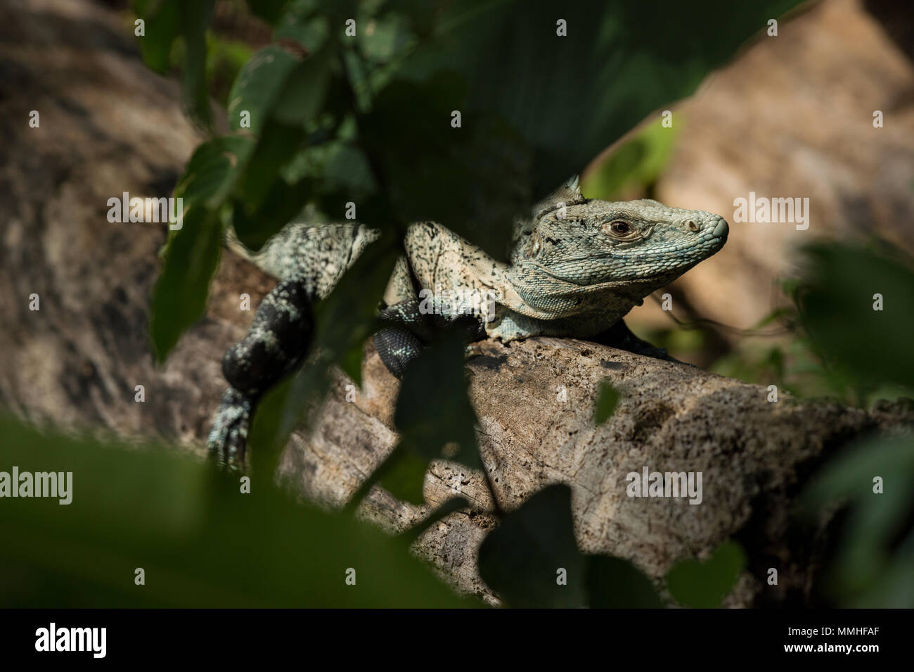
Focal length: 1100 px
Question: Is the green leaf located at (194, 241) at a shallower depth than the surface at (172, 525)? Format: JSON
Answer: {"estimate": false}

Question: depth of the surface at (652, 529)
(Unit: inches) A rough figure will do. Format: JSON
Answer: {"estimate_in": 17}

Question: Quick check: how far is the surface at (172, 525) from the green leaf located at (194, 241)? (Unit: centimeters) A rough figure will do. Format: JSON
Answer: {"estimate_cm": 12}

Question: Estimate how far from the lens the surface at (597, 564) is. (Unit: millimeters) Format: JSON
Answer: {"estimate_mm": 345}

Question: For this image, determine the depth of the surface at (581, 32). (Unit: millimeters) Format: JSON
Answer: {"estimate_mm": 348}

